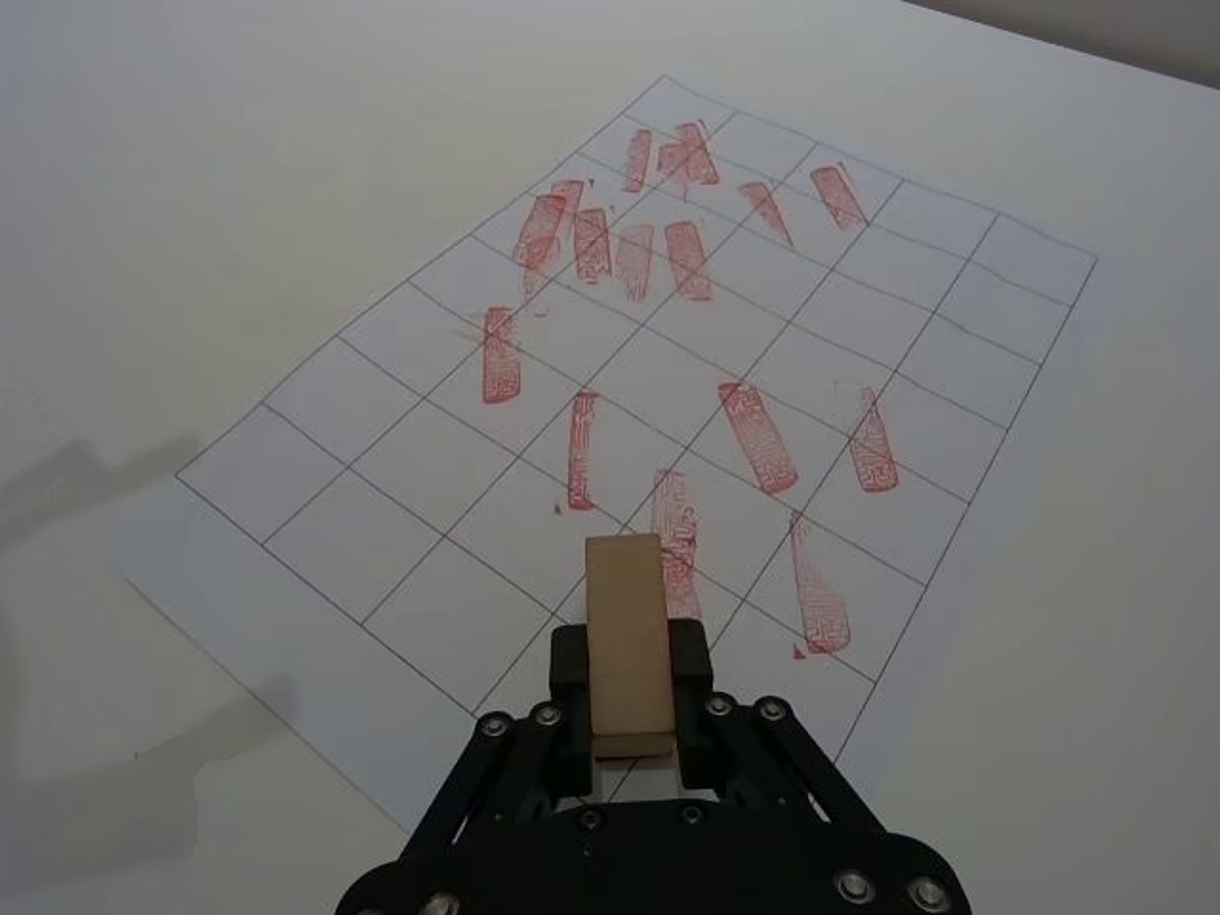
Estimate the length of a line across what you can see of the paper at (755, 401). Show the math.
Real size ≈ 25.7 cm
Endpoints: (334, 761), (983, 207)
Size in pixels = √((983 - 334)² + (761 - 207)²) = 853 px
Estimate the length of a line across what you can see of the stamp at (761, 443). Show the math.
Real size ≈ 3.6 cm
Endpoints: (731, 381), (784, 488)
Size in pixels = √((784 - 731)² + (488 - 381)²) = 119 px
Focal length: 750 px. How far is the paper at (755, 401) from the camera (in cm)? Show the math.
Depth = focal length · real size / size in pixels = 750 · 25.7 / 853 = 22.6 cm
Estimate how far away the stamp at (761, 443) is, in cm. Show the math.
Depth = focal length · real size / size in pixels = 750 · 3.6 / 119 = 22.7 cm
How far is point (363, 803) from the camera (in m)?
0.180
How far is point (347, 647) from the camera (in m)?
0.195
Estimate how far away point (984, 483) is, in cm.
20.4
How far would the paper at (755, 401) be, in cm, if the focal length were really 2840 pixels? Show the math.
Depth = focal length · real size / size in pixels = 2840 · 25.7 / 853 = 85.6 cm
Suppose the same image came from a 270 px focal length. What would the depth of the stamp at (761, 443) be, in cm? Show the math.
Depth = focal length · real size / size in pixels = 270 · 3.6 / 119 = 8.2 cm
